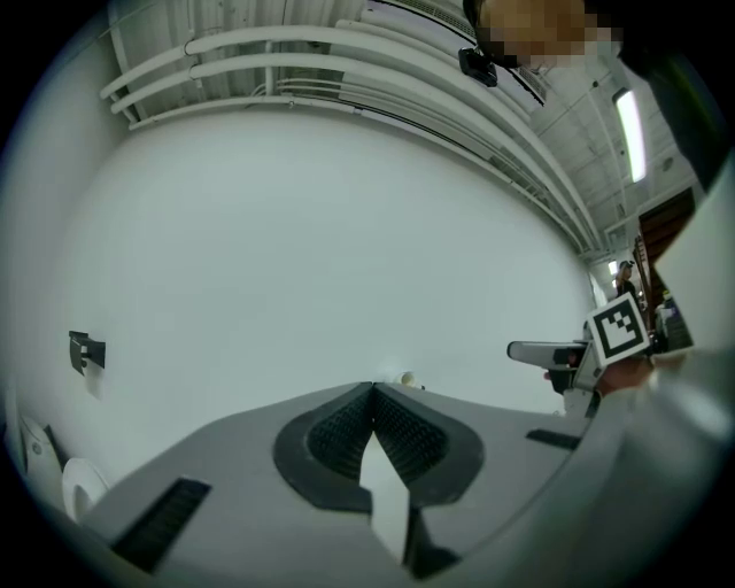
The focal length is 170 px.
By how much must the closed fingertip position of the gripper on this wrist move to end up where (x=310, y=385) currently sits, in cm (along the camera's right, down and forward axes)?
(-16.3, 19.5, 31.3)

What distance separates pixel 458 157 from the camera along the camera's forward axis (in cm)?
106.2

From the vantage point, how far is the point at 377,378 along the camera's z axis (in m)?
0.48

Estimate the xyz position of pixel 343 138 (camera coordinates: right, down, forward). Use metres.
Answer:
(-0.130, -0.840, 0.745)

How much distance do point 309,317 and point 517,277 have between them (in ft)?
3.67

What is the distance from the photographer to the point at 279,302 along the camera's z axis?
0.46 meters

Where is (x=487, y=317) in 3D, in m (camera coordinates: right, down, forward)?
(0.525, 0.106, 0.671)

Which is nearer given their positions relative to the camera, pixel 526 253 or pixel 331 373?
pixel 331 373

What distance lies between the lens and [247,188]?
520mm

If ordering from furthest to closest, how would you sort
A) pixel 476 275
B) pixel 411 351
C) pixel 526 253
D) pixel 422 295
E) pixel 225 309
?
pixel 526 253
pixel 476 275
pixel 422 295
pixel 411 351
pixel 225 309

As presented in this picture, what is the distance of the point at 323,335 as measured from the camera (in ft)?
1.54

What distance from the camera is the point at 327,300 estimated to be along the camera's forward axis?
50.0 centimetres

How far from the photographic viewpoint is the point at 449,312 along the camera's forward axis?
2.016ft

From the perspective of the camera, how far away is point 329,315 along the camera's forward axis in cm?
48.9

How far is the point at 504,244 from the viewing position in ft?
2.88

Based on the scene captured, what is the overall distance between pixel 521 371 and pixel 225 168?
1.69 metres

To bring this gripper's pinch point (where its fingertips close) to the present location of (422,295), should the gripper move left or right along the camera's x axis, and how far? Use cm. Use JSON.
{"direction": "right", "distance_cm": 18.3}

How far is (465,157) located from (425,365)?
156.7 centimetres

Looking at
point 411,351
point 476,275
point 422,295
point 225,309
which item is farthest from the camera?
point 476,275

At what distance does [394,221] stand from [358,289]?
332mm

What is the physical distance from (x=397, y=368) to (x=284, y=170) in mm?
863

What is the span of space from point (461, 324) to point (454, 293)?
125 millimetres

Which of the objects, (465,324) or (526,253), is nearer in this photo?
(465,324)

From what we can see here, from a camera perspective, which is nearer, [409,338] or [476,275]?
[409,338]

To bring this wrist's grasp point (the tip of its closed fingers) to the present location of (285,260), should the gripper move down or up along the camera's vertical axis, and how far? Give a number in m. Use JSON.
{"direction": "up", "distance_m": 0.156}

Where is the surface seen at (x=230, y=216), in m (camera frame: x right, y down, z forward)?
(-0.476, -0.267, 0.476)

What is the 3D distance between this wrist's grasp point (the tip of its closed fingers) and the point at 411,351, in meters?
0.46
